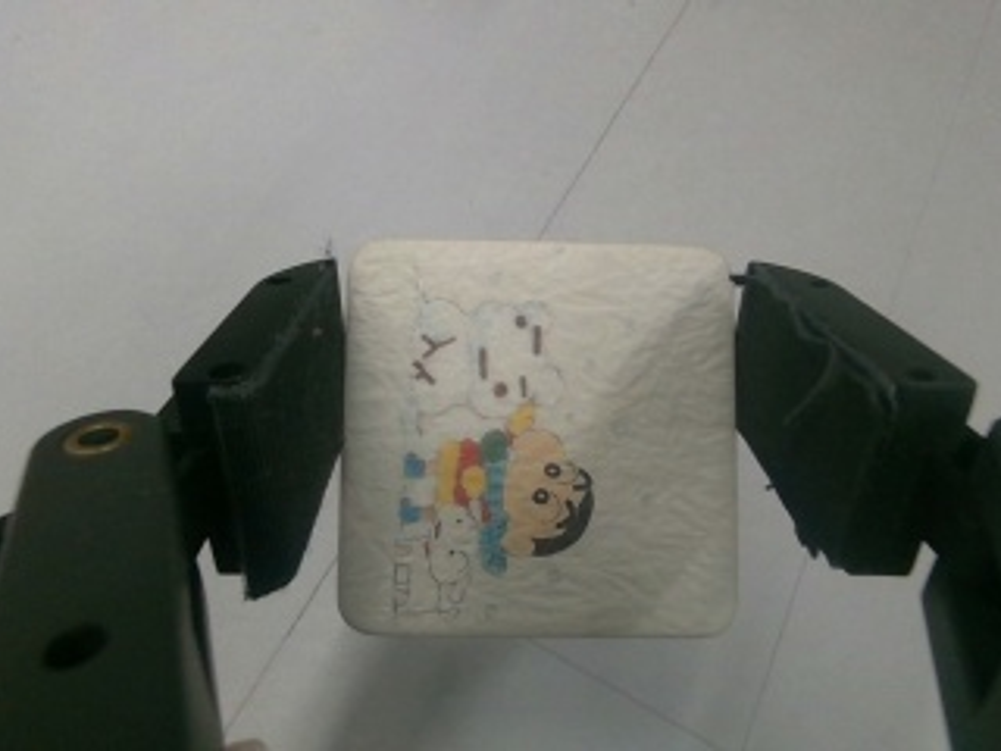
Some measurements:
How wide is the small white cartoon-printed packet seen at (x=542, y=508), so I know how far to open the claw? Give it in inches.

2.1 inches.

